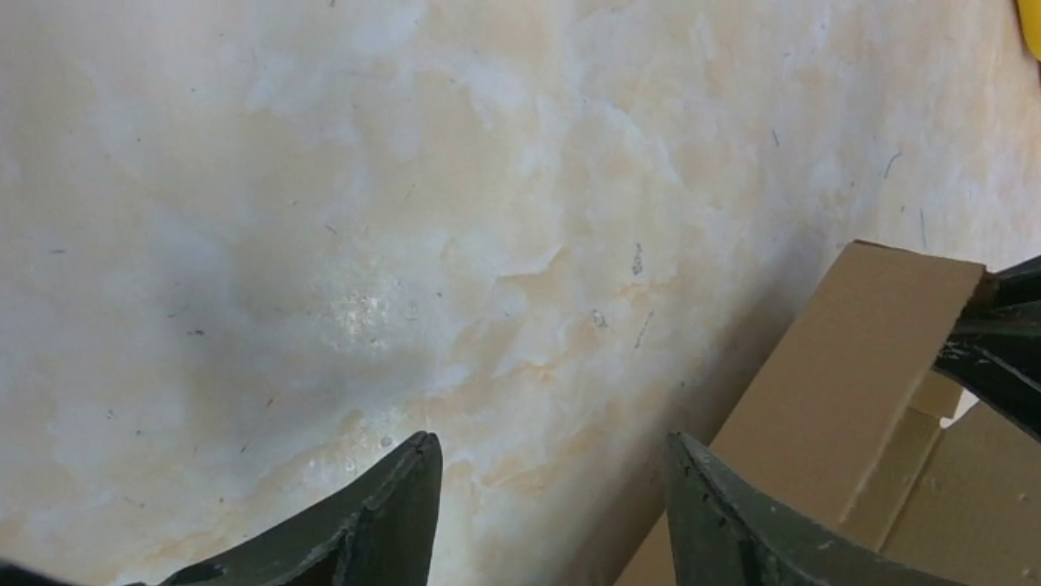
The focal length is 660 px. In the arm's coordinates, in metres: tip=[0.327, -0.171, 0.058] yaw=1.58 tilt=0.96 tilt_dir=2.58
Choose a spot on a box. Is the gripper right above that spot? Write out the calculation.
Box: pixel (955, 498)
Spot straight below the gripper: (451, 420)
Error right in the image ≈ 0.191 m
Error up in the image ≈ -0.044 m
Image right, in the arm's axes = (cos(yaw), sin(yaw)) = (cos(1.58), sin(1.58)) = (-0.009, 1.000)
Image up, in the arm's axes = (-sin(yaw), cos(yaw)) = (-1.000, -0.009)
Move = error right × image right + error up × image up = 0.191 × (-0.009, 1.000) + (-0.044) × (-1.000, -0.009) = (0.042, 0.191) m
Goal = tip + move = (0.327, -0.171) + (0.042, 0.191) = (0.369, 0.020) m
Length of the move = √(0.042² + 0.191²) = 0.196 m
Lined up (within 0.02 m)? 0.196 ≥ 0.02, so no
